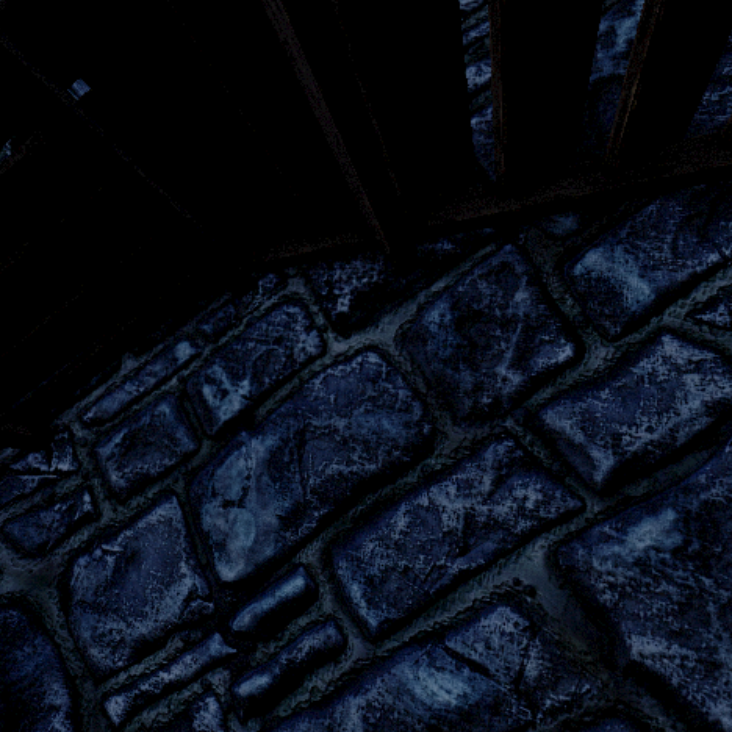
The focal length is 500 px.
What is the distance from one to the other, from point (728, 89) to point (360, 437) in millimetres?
1985

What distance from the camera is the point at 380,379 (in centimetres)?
212

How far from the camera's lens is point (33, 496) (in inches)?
95.6

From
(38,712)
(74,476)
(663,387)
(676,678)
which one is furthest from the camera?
(74,476)

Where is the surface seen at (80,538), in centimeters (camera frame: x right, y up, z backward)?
(-137, -83, -228)

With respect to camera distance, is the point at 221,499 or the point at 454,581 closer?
the point at 454,581

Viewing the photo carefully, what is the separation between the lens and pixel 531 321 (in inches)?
80.0

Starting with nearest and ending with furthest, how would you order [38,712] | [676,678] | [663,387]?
[676,678]
[663,387]
[38,712]

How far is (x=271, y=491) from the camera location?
2.10 m

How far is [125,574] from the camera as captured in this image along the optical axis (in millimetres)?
2166

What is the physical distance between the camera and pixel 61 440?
2483 millimetres

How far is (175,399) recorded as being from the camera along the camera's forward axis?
2367 mm

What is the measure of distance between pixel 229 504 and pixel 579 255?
1.78 meters

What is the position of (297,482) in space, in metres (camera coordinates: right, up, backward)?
(-0.29, -0.49, -2.08)

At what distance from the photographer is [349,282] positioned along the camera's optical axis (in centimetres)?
230

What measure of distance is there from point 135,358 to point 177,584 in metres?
1.13

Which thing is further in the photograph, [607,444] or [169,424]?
[169,424]

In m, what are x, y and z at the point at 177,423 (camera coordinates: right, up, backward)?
(-0.91, -0.28, -2.33)

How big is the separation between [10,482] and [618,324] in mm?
2936

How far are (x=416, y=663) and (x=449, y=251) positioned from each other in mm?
1632

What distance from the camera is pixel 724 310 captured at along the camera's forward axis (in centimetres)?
187

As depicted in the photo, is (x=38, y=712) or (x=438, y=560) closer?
(x=438, y=560)

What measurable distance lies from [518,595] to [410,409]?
771 millimetres
